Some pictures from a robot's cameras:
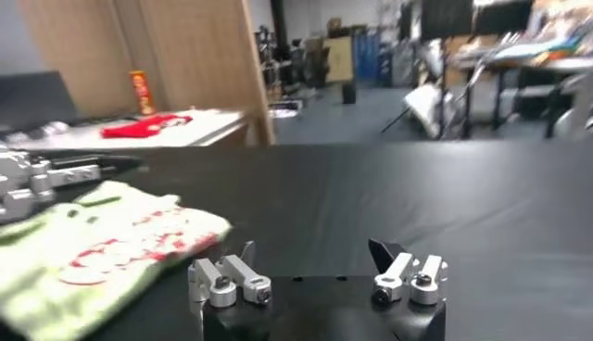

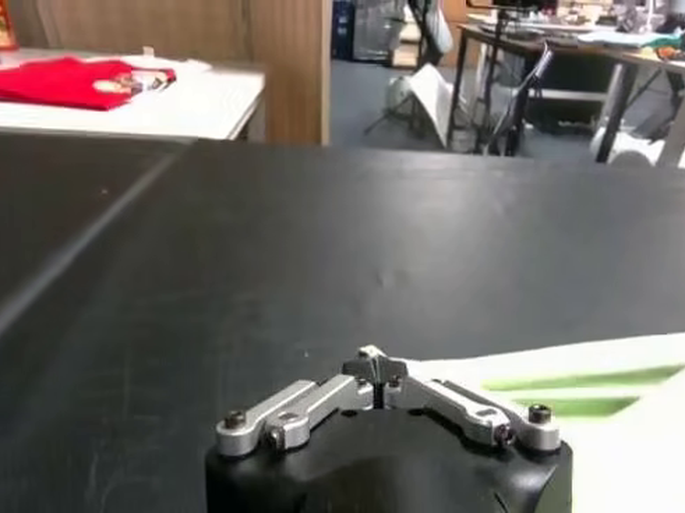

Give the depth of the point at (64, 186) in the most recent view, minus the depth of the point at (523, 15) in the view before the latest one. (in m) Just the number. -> -2.68
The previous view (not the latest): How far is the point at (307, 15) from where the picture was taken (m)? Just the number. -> 6.75
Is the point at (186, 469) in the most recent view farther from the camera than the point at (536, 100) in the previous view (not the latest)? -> No
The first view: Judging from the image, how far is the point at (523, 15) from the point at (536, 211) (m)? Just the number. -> 3.82
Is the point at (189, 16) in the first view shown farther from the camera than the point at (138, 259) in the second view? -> Yes
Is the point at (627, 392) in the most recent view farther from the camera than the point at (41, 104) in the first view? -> No
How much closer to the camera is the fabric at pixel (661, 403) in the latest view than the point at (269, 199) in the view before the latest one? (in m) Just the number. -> 0.24
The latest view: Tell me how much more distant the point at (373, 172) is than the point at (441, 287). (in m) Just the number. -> 0.17
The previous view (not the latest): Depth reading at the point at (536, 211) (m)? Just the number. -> 0.34
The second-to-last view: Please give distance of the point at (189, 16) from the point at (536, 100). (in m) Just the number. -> 3.47
